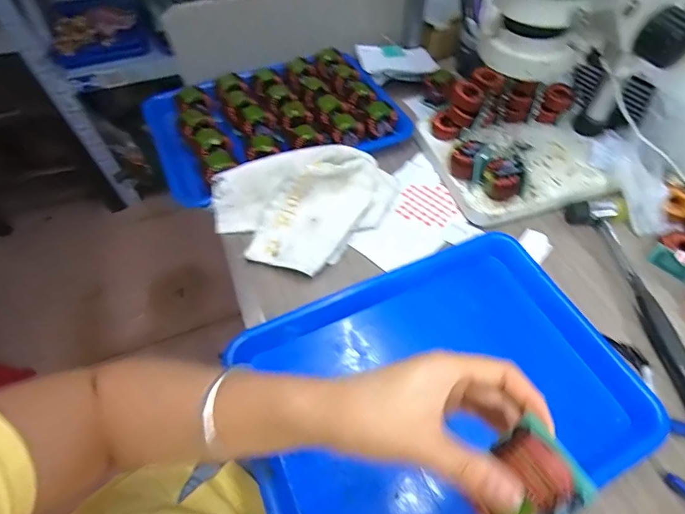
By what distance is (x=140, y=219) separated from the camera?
1525mm

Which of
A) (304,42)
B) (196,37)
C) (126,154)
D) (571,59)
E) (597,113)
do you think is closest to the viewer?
(571,59)

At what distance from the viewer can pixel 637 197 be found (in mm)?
468

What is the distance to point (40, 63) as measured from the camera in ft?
3.667

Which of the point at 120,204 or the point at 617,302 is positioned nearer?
the point at 617,302

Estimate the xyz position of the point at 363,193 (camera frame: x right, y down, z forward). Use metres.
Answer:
(0.027, -0.078, 0.497)

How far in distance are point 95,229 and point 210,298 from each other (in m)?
0.484

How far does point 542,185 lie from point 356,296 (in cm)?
28.8

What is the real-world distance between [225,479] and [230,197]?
307mm

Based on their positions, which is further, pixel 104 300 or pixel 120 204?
pixel 120 204

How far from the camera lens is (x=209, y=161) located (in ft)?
1.669

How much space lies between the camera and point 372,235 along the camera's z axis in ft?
1.612

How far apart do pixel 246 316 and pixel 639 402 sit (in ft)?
1.297

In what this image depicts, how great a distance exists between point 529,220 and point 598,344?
18.1cm

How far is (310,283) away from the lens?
45.9 cm

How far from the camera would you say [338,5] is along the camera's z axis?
691 millimetres

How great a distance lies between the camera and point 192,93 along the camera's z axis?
585 millimetres

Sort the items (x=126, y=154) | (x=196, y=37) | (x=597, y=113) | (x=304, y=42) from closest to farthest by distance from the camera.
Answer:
(x=597, y=113) < (x=196, y=37) < (x=304, y=42) < (x=126, y=154)

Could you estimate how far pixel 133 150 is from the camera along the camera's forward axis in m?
1.381

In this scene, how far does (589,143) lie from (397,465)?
49.0 centimetres

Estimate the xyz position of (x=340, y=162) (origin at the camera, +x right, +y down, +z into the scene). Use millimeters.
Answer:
(-2, -115, 491)

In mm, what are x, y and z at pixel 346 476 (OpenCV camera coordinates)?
(4, 183, 339)

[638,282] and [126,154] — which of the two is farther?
[126,154]
